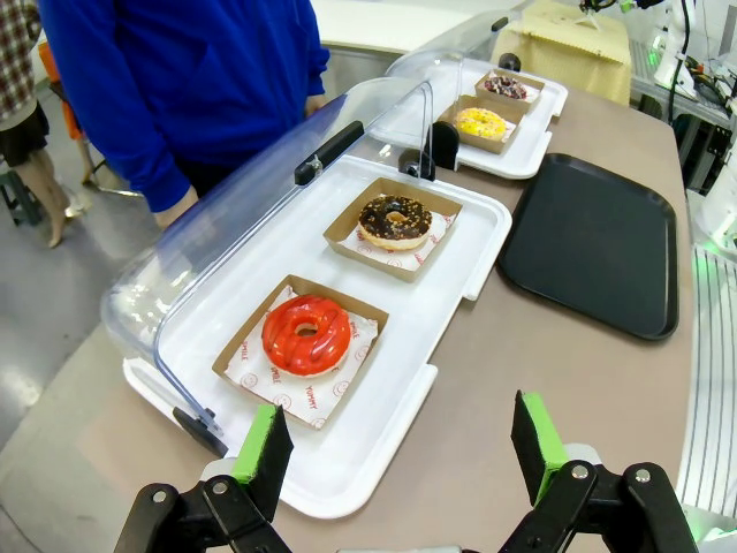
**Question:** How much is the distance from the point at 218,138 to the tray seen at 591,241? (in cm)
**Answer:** It comes to 59.7 cm.

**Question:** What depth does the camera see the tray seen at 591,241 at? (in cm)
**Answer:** Maybe 54.2 cm.

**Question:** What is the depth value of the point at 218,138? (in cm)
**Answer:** About 62.3 cm from the camera.

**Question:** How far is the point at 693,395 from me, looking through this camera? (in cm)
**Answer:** 49.7 cm.

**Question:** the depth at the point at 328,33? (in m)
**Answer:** I'd estimate 1.193 m.

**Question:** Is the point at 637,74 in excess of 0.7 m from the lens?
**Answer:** yes

